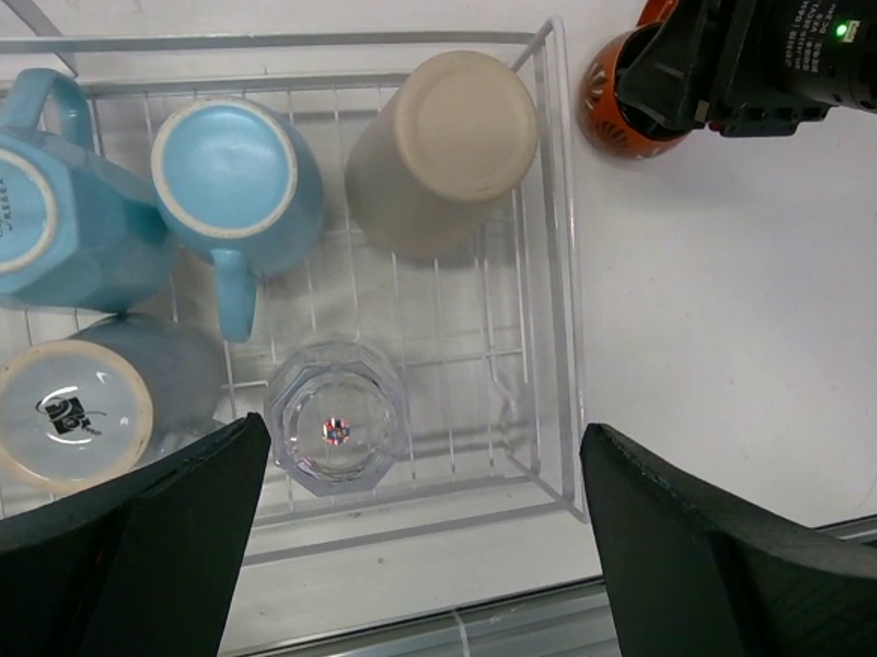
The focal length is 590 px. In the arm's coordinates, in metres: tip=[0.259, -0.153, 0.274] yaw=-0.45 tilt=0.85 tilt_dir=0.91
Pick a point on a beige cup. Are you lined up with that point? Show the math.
Beige cup: pixel (451, 143)
Spot straight below the gripper: (368, 383)
Error right in the picture ≈ 0.027 m
Error up in the picture ≈ 0.101 m
Picture right, in the arm's axes = (cos(yaw), sin(yaw)) = (cos(-0.45), sin(-0.45)) = (0.900, -0.435)
Picture up, in the arm's axes = (-sin(yaw), cos(yaw)) = (0.435, 0.900)
Move = error right × picture right + error up × picture up = 0.027 × (0.900, -0.435) + 0.101 × (0.435, 0.900) = (0.068, 0.079) m
Target = tip + move = (0.259, -0.153) + (0.068, 0.079) = (0.327, -0.074) m
Distance to move = √(0.068² + 0.079²) = 0.104 m
Lined up (within 0.02 m)? 0.104 ≥ 0.02, so no
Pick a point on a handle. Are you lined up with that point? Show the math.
Handle: pixel (235, 284)
Spot straight below the gripper: (368, 383)
Error right in the picture ≈ -0.061 m
Error up in the picture ≈ 0.046 m
Picture right, in the arm's axes = (cos(yaw), sin(yaw)) = (cos(-0.45), sin(-0.45)) = (0.900, -0.435)
Picture up, in the arm's axes = (-sin(yaw), cos(yaw)) = (0.435, 0.900)
Move = error right × picture right + error up × picture up = -0.061 × (0.900, -0.435) + 0.046 × (0.435, 0.900) = (-0.035, 0.068) m
Target = tip + move = (0.259, -0.153) + (-0.035, 0.068) = (0.224, -0.085) m
Distance to move = √((-0.035)² + 0.068²) = 0.076 m
Lined up (within 0.02 m)? 0.076 ≥ 0.02, so no
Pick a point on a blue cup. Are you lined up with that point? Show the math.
Blue cup: pixel (232, 166)
Spot straight below the gripper: (368, 383)
Error right in the picture ≈ -0.059 m
Error up in the picture ≈ 0.092 m
Picture right, in the arm's axes = (cos(yaw), sin(yaw)) = (cos(-0.45), sin(-0.45)) = (0.900, -0.435)
Picture up, in the arm's axes = (-sin(yaw), cos(yaw)) = (0.435, 0.900)
Move = error right × picture right + error up × picture up = -0.059 × (0.900, -0.435) + 0.092 × (0.435, 0.900) = (-0.013, 0.108) m
Target = tip + move = (0.259, -0.153) + (-0.013, 0.108) = (0.246, -0.045) m
Distance to move = √((-0.013)² + 0.108²) = 0.109 m
Lined up (within 0.02 m)? 0.109 ≥ 0.02, so no
